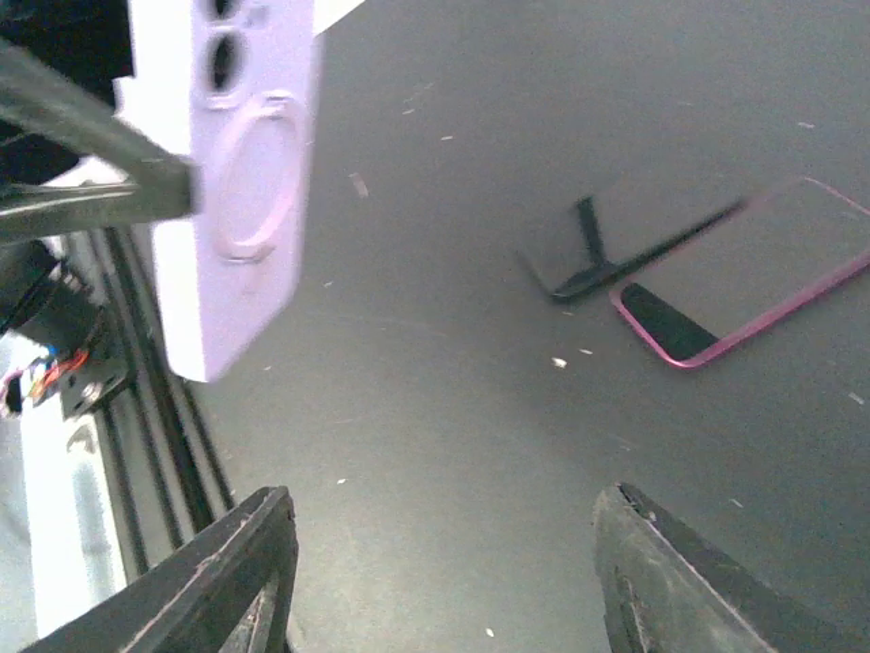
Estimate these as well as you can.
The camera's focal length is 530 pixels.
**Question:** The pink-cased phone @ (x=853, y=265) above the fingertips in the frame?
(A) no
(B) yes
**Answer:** B

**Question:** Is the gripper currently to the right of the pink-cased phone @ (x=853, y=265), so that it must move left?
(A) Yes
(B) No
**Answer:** B

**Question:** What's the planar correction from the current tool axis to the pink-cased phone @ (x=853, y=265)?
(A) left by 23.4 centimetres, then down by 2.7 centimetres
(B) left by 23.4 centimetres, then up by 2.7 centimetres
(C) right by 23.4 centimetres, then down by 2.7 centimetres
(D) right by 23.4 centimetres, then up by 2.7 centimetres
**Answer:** C

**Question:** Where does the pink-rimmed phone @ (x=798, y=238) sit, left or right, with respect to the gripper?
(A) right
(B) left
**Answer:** A

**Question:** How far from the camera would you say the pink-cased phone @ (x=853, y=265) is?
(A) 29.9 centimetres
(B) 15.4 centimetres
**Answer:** A

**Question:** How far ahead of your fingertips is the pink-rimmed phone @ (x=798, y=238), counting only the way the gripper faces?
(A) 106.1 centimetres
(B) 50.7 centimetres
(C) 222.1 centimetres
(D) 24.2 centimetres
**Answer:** D

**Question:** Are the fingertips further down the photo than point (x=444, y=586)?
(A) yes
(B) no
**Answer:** B

